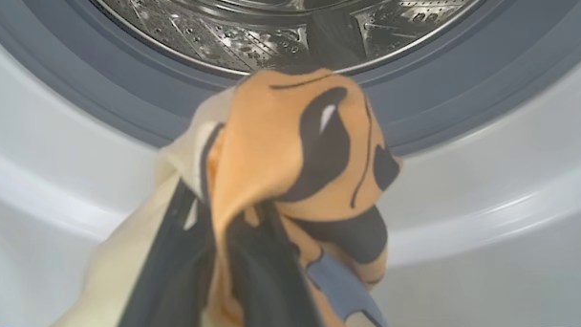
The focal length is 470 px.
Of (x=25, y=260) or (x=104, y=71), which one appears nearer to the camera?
(x=104, y=71)

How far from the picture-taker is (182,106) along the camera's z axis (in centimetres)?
26.6

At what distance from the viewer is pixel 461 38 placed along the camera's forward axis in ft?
0.915

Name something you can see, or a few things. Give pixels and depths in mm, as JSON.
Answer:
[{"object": "pinched cloth", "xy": [297, 149], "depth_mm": 95}]

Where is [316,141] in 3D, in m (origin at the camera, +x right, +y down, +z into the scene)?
(0.006, -0.005, 0.102)

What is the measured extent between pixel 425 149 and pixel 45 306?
30.0cm

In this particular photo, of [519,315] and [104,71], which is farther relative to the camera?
[519,315]

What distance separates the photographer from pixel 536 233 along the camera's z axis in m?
0.306

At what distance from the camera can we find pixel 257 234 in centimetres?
8.4

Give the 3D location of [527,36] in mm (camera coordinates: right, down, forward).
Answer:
(117, -63, 238)

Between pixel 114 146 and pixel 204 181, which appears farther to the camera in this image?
pixel 114 146

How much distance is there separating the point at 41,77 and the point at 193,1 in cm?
35.8

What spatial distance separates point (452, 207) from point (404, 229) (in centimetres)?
3.3

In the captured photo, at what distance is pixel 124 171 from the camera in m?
0.281

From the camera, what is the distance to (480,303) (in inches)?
14.36

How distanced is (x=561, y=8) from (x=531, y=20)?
0.65 inches

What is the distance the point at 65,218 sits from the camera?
0.946 ft

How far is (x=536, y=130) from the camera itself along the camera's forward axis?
0.272 m
